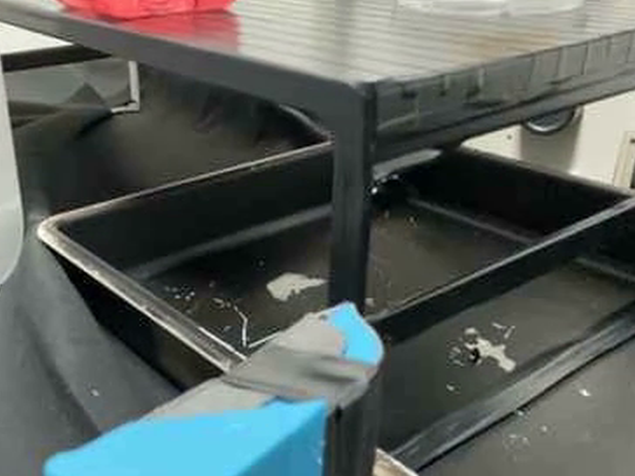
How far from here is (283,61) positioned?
0.810 ft

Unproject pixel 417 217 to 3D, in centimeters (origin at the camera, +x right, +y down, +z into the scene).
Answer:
(6.7, -1.4, 53.3)

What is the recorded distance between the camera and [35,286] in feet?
1.203

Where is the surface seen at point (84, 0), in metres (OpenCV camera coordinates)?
(-0.106, -0.108, 0.349)

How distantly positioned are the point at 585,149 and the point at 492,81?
0.343m

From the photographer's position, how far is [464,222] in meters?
0.526

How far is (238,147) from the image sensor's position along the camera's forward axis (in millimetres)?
679

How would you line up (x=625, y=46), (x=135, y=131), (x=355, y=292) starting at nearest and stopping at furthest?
1. (x=355, y=292)
2. (x=625, y=46)
3. (x=135, y=131)

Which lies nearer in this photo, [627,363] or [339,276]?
[339,276]

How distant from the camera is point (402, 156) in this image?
0.231 meters

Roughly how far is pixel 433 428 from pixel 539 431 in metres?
0.046

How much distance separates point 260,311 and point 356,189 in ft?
0.633

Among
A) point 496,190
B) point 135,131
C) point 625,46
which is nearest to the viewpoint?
point 625,46

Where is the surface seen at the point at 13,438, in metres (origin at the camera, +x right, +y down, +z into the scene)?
(-0.123, 0.081, 0.307)

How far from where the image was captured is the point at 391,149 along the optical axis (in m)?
0.227

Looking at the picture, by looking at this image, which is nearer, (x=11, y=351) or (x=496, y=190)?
(x=11, y=351)

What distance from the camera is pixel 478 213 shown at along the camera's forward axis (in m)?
0.525

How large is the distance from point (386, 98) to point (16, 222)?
260mm

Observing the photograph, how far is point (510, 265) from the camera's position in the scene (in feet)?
1.012

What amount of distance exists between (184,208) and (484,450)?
223 millimetres

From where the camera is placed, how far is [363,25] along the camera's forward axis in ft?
1.049
